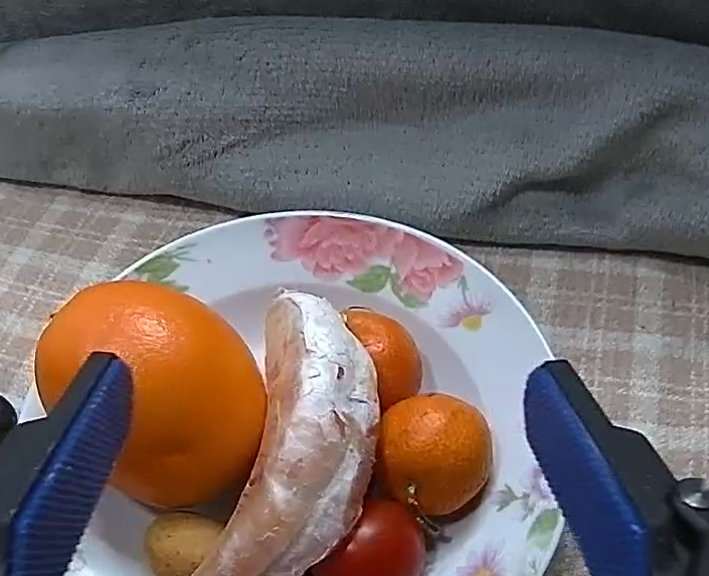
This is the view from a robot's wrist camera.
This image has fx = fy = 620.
Operator: Along the camera's viewing axis, how much farther is the spot at pixel (551, 541) than the spot at pixel (59, 429)? Use a full sentence.
Robot: Subtracting the depth of the spot at pixel (59, 429) from that of the spot at pixel (551, 541) gives 6.9 cm.
Operator: does the spot at pixel (306, 241) sit further than 40 cm away from the lens
True or false?
Robot: False.
Operator: Depth of the spot at pixel (562, 298) from the viewer? Use a full sentence.
Robot: From the lens, the spot at pixel (562, 298) is about 24.2 cm away.
Operator: Are the camera and the spot at pixel (252, 52) separated by more than 40 cm? True or false?
Robot: False.
Operator: camera to the spot at pixel (46, 568) distance pls
Use a full sentence.
Robot: The camera is separated from the spot at pixel (46, 568) by 7.0 cm.
Operator: Please compute the straight-line distance between the spot at pixel (252, 52) and the spot at pixel (59, 429). Use a full sentence.
Robot: Going straight from the spot at pixel (252, 52) to the spot at pixel (59, 429) covers 20.9 cm.
